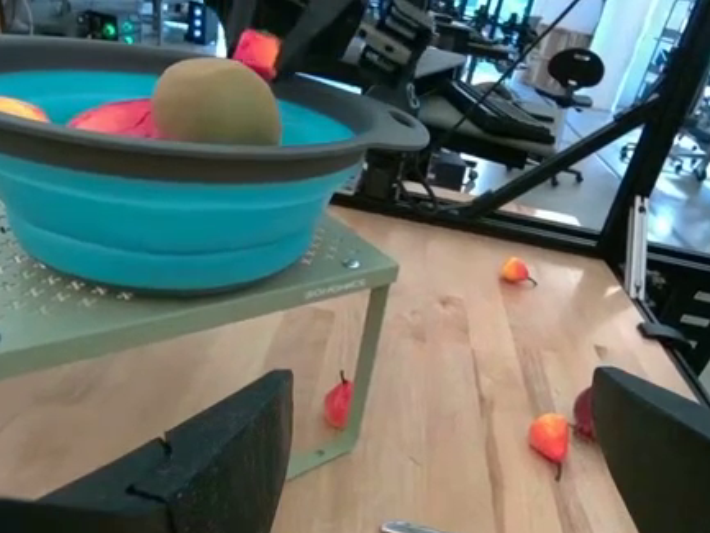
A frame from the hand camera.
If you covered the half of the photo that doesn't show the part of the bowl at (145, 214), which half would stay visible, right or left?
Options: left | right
left
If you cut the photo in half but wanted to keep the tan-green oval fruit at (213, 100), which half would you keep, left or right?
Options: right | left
left
